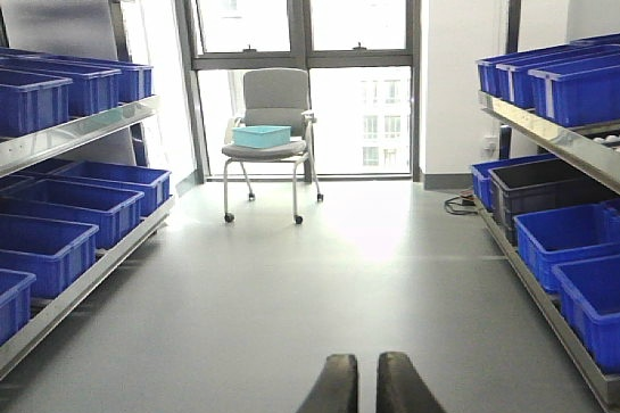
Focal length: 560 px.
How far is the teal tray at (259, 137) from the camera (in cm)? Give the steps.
Real size: about 35.8 cm
Edge pixels: (232, 137), (290, 137)
Size in the image = 290 - 232 = 58 px
Depth = focal length * real size / size in the image = 560 * 35.8 / 58 = 345.7 cm
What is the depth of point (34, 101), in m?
1.836
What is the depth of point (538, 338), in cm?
204.4
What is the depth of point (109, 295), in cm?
250.3
